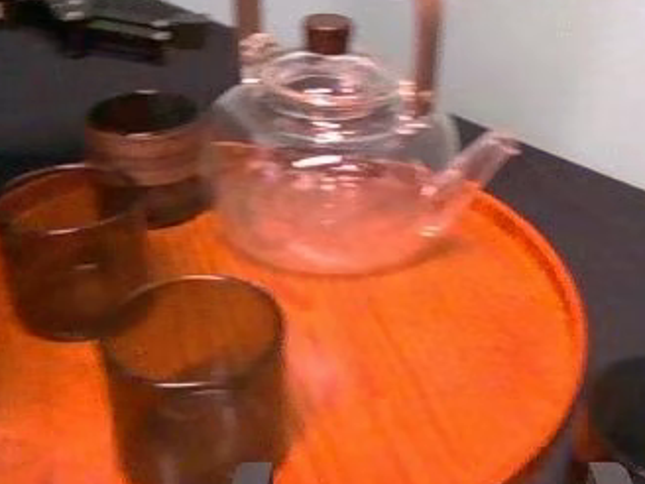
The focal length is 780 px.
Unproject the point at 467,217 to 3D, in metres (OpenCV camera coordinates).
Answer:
(0.089, -0.015, 0.469)

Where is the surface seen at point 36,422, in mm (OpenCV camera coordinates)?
(-115, 73, 325)

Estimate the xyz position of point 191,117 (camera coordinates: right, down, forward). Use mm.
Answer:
(-77, -74, 474)

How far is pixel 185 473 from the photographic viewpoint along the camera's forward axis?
10.89 inches

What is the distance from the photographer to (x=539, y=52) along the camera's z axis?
1.852 feet

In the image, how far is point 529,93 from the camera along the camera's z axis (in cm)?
58.3

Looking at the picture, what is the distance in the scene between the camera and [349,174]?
388 millimetres

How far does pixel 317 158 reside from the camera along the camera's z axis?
39.0 centimetres

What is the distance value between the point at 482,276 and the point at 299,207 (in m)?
0.107

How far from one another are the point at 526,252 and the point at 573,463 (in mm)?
178

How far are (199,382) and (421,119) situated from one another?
0.195m

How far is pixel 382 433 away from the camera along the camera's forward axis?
31.6 cm

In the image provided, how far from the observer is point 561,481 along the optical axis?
0.296 m

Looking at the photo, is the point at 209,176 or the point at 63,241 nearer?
the point at 63,241

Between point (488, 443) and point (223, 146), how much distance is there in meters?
0.207

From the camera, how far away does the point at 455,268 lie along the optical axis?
0.422m

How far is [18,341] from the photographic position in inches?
14.56

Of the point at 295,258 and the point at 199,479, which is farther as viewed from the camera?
the point at 295,258

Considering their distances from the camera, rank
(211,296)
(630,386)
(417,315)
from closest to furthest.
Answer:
1. (630,386)
2. (211,296)
3. (417,315)

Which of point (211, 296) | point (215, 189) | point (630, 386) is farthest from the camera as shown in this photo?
point (215, 189)

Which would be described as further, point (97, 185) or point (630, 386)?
point (97, 185)

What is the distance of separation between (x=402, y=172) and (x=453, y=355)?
9.6 centimetres

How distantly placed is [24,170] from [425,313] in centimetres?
29.7
